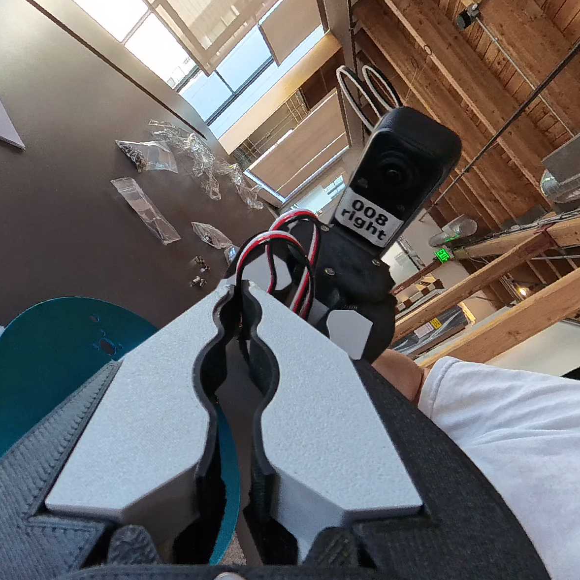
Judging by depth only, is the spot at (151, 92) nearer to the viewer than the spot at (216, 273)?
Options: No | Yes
No
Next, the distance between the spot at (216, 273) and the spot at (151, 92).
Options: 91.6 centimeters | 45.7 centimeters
45.7 centimeters
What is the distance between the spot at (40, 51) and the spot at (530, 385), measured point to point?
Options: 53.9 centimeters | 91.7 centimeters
53.9 centimeters
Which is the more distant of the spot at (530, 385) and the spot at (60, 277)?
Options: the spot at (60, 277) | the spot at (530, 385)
the spot at (530, 385)
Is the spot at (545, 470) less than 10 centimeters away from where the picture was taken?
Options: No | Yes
No
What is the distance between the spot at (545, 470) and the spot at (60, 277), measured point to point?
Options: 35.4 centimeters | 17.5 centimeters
35.4 centimeters
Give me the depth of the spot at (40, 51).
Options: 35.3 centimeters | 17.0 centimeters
35.3 centimeters
